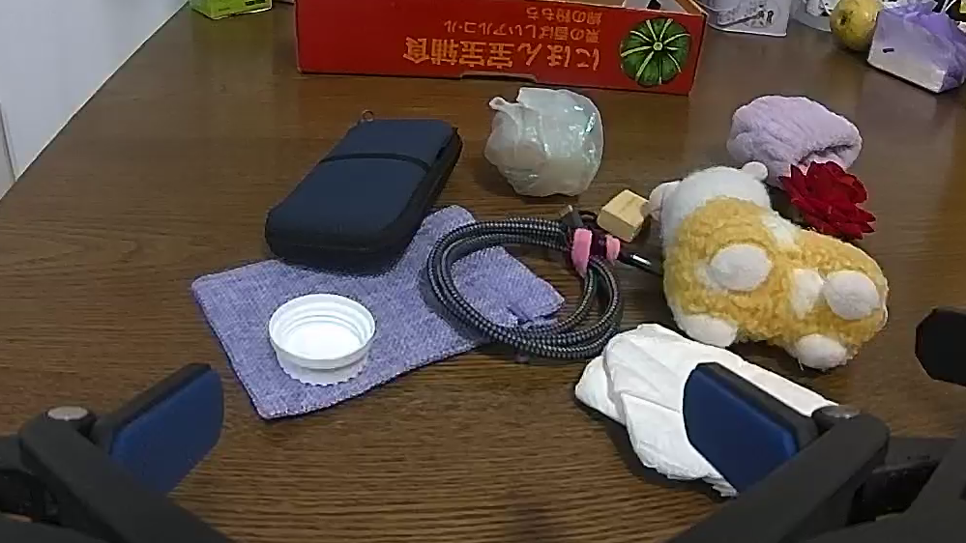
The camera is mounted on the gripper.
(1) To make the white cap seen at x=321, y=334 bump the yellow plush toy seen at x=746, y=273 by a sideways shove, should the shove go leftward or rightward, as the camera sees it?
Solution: Rightward.
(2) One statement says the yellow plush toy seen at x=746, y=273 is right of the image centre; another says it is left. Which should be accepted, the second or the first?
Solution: The first.
